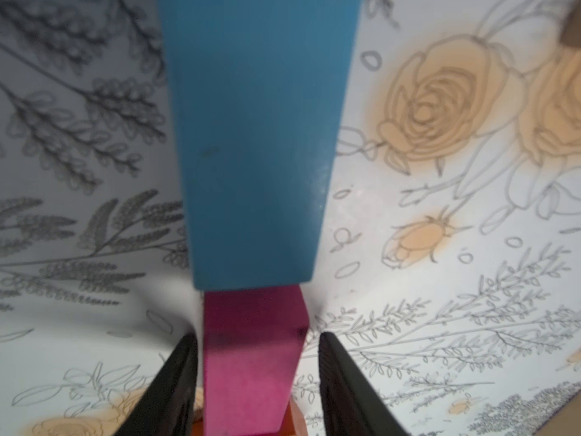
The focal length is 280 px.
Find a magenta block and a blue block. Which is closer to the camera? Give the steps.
Magenta block: pixel (251, 358), depth ≈ 7.7 cm
Blue block: pixel (257, 120), depth ≈ 4.5 cm
Comparison: 4.5 < 7.7
Closer: blue block
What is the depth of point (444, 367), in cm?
12.5
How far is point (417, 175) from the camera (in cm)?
7.1
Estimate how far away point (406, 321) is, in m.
0.103
